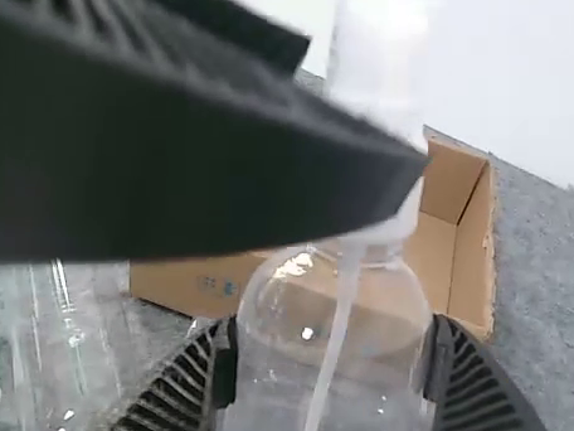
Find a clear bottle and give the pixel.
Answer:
(302,329)

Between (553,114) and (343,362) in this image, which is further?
(553,114)

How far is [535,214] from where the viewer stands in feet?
1.209

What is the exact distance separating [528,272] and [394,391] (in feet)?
0.727

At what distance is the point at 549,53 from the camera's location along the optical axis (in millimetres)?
419

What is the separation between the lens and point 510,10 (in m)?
0.422

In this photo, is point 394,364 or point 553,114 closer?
point 394,364

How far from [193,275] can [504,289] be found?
0.556 ft

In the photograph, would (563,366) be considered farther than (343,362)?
Yes

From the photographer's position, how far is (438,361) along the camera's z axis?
0.118 m

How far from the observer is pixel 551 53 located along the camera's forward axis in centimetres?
41.7

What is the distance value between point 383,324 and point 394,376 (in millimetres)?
15

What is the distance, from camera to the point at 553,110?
1.419 ft

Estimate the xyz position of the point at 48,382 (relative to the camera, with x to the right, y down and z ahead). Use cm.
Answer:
(-9.2, 6.4, 22.9)

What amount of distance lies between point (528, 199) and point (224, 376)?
0.319 metres

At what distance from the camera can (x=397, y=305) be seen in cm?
12.2

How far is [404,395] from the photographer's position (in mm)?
130

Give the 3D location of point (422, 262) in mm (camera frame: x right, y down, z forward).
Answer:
(79, 28, 328)
